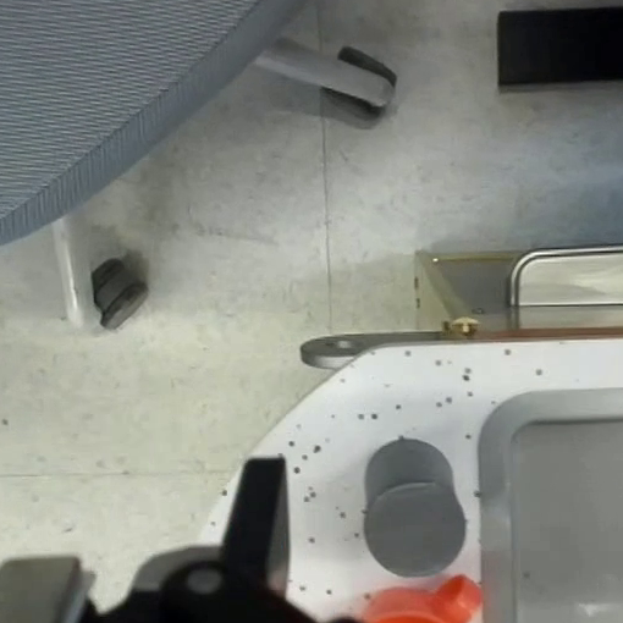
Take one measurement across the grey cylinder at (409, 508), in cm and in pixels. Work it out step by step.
Real size ≈ 3.8 cm
Opposite edges: (368, 508), (461, 508)
Apparent size = 461 − 368 = 93 px
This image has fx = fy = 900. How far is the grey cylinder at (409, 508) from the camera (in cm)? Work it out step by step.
Distance from the camera = focal length × real size / apparent size = 900 × 3.8 / 93 = 36.8 cm
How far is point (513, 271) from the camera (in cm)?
53.6
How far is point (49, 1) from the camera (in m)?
0.49
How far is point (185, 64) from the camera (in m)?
0.49
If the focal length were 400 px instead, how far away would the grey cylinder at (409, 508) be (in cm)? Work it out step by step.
Distance from the camera = focal length × real size / apparent size = 400 × 3.8 / 93 = 16.3 cm
